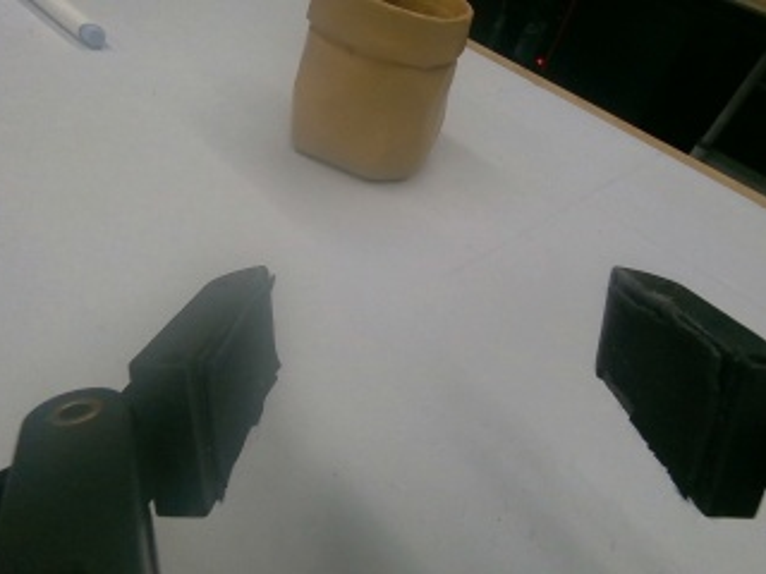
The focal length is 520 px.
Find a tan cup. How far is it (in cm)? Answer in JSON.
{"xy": [384, 44], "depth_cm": 20.5}
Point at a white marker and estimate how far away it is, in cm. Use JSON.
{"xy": [89, 29], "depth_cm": 27.4}
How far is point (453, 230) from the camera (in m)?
0.238
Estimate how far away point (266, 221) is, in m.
0.206
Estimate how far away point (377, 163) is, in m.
0.240
